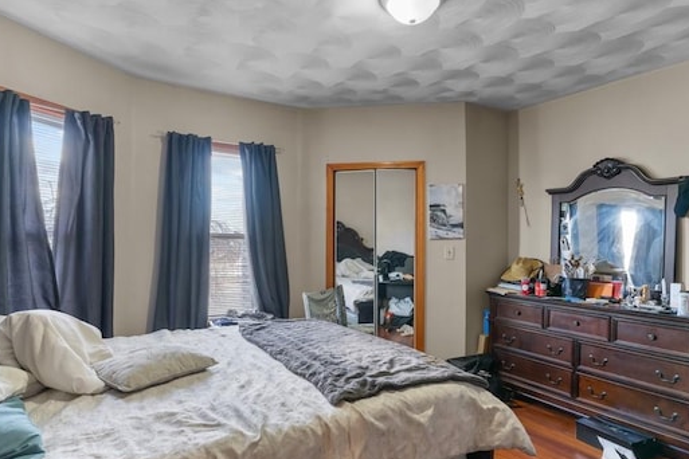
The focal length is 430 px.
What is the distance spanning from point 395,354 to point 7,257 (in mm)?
2083

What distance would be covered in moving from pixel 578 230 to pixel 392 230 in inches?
57.9

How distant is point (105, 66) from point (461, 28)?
7.70 ft

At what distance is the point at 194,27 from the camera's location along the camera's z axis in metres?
2.40

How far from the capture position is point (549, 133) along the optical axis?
12.4ft

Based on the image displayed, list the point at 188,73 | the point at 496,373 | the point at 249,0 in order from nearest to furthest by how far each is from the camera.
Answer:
the point at 249,0 → the point at 188,73 → the point at 496,373

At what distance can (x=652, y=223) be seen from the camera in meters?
3.05

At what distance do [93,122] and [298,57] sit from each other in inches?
55.8

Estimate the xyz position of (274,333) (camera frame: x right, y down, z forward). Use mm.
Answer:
(-403, 599, 2439)

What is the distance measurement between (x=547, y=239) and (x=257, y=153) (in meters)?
2.58

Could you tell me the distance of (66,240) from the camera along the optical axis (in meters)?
2.61

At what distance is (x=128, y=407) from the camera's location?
1.45 metres

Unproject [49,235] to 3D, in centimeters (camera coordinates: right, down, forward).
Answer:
(-182, 4, 257)

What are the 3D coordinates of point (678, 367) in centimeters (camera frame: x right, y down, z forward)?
(196, 81, 258)

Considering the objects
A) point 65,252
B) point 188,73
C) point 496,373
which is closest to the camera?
point 65,252

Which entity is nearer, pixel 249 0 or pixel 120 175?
pixel 249 0

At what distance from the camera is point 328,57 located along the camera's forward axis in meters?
2.82

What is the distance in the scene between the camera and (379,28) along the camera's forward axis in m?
2.45

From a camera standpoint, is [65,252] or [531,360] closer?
[65,252]

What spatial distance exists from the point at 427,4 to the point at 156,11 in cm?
138

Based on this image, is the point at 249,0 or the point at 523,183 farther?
the point at 523,183

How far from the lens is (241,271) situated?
3624 mm

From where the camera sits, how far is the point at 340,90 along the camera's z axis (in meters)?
3.45
